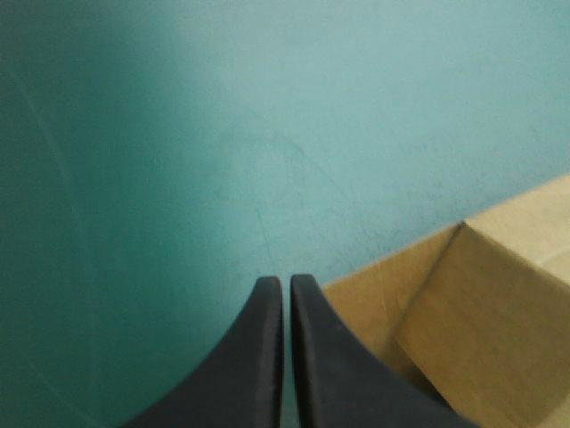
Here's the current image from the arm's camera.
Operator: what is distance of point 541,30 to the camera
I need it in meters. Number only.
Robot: 0.511
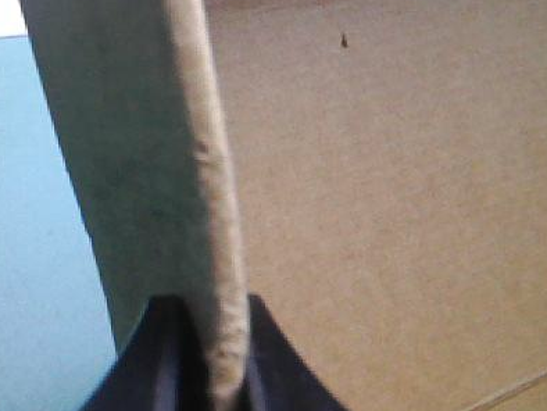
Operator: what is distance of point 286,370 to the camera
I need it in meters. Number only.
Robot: 0.092
